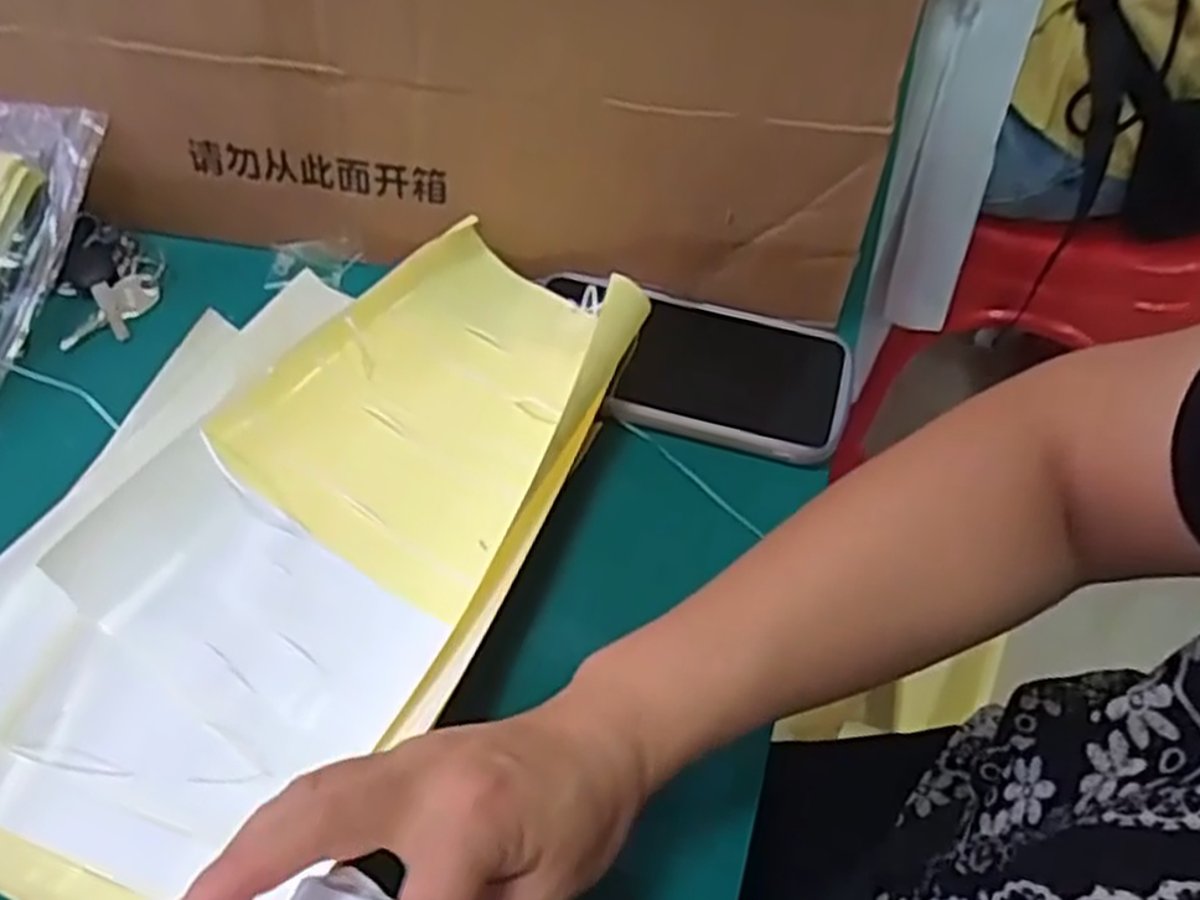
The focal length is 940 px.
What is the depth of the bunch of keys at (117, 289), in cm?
52.7
